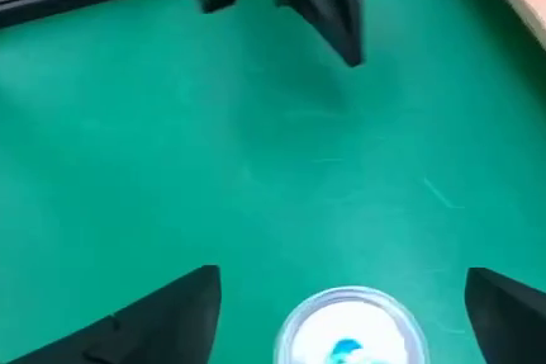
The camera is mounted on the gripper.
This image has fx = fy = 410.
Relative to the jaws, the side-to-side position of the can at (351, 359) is 0.005 metres right.
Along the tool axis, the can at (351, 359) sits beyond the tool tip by 0.022 metres.
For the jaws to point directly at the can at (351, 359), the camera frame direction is down.
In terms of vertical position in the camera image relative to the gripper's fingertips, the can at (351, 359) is further down.
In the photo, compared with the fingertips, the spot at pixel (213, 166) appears higher.
